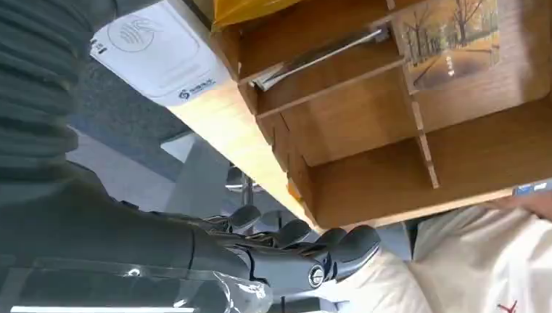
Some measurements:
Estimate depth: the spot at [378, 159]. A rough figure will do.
27 cm.
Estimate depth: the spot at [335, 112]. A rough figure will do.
26 cm.
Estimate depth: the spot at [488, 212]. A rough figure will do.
70 cm.
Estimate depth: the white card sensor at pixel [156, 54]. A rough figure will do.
25 cm.
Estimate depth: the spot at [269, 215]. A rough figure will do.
240 cm.
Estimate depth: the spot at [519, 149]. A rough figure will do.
22 cm.
